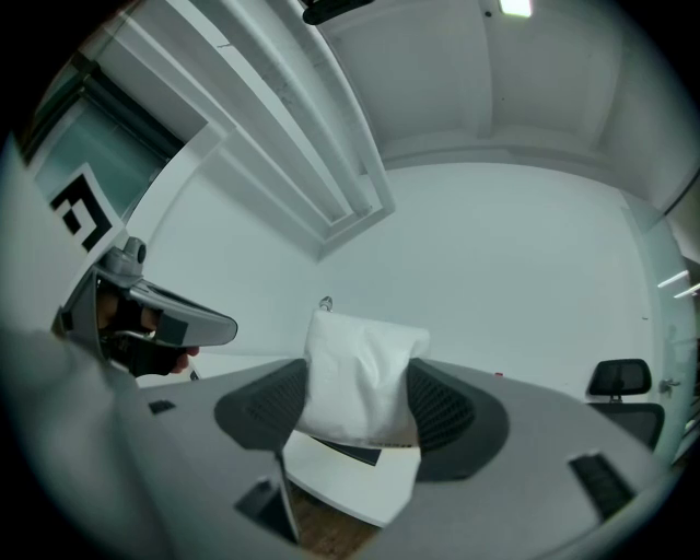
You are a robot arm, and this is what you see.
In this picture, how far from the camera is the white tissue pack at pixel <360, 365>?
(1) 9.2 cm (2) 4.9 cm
(1) 9.2 cm
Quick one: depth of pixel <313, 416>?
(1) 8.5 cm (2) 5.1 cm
(1) 8.5 cm
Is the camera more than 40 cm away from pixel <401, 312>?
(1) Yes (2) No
(1) Yes
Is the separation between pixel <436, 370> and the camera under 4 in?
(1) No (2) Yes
(2) Yes
